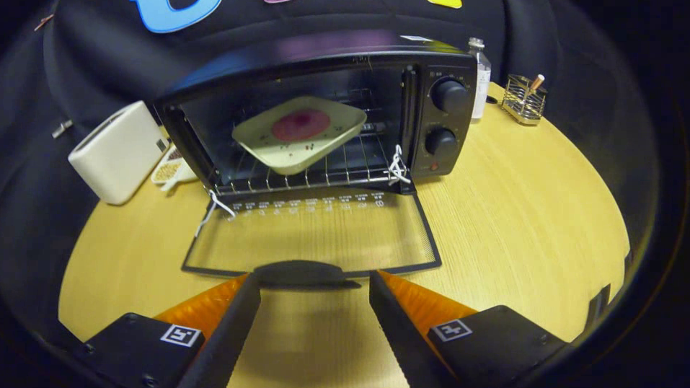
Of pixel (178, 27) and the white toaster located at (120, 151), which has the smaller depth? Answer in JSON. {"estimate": "white toaster located at (120, 151)"}
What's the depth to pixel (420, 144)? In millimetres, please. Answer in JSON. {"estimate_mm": 235}
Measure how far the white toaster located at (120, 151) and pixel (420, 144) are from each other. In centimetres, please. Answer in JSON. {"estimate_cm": 51.8}
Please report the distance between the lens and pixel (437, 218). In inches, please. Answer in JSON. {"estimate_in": 10.4}
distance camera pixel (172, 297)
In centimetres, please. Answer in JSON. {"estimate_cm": 20.0}
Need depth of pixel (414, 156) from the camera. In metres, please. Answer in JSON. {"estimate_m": 0.250}
